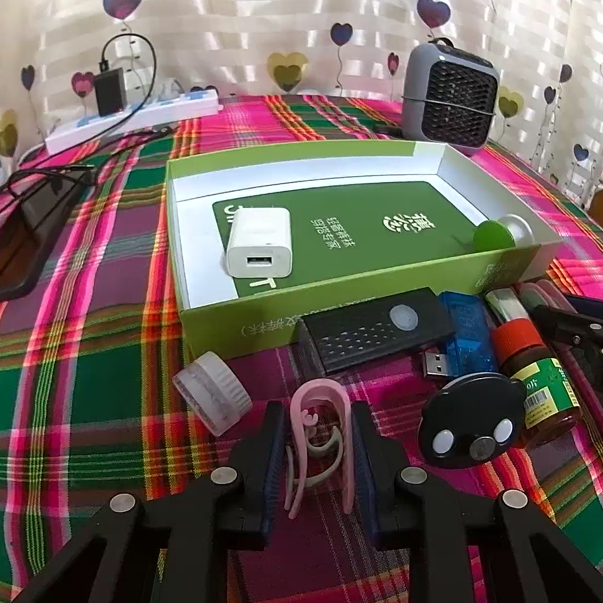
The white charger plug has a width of 3 cm.
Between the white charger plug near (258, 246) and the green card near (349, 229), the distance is 7 cm.
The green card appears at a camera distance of 21 cm.
